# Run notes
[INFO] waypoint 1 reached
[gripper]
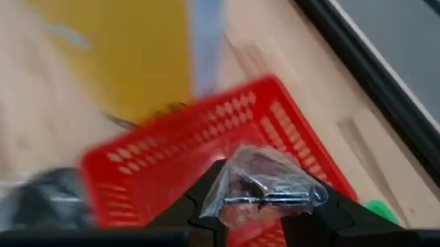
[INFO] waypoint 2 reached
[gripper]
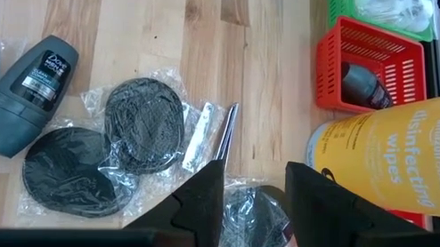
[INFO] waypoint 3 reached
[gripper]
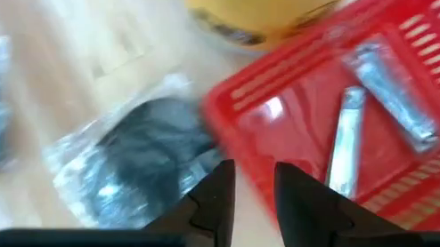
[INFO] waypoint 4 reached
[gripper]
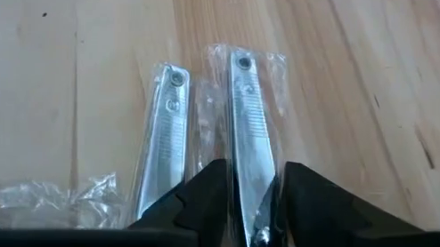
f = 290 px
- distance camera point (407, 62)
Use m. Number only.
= 0.127
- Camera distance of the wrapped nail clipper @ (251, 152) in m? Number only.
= 0.104
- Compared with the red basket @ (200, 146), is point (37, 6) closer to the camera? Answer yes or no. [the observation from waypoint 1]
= Yes.
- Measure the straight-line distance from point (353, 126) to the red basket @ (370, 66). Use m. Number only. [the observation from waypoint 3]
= 0.043
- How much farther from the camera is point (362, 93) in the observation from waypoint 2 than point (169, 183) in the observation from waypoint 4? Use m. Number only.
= 0.267
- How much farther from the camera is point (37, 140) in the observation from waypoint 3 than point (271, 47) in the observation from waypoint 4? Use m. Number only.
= 0.067
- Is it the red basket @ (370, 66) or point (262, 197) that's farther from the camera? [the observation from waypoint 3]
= red basket @ (370, 66)
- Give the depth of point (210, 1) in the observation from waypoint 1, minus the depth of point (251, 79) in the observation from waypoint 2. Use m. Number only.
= -0.208
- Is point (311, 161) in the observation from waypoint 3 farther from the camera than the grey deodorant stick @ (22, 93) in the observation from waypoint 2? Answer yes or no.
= No.
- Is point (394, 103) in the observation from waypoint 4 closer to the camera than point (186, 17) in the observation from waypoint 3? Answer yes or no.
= Yes.
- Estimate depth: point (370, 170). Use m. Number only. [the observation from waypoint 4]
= 0.110
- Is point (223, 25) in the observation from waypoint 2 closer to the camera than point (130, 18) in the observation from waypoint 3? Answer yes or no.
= No.
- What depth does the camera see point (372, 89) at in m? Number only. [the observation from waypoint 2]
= 0.367
